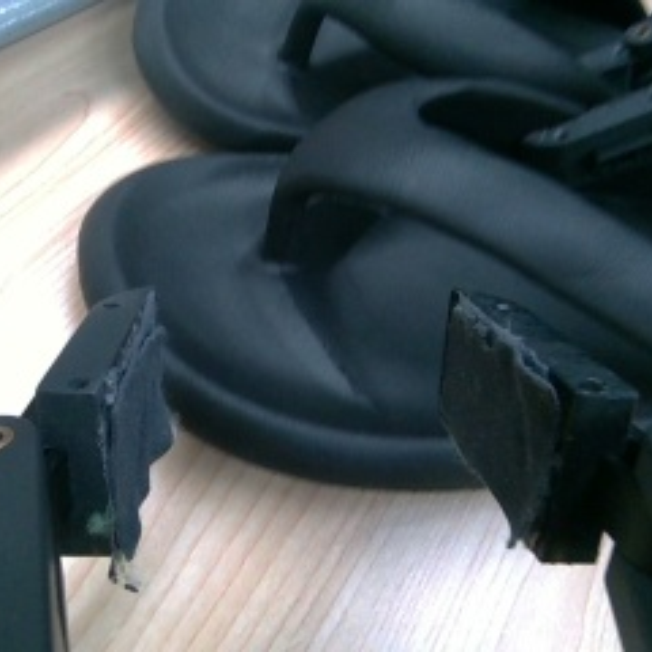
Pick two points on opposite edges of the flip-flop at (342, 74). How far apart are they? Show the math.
Actual size ≈ 15.2 cm
Endpoints: (145, 74), (593, 74)
Apparent size = 593 − 145 = 448 px
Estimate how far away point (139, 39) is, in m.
0.217
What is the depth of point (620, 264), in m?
0.143
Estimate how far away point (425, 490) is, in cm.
16.3
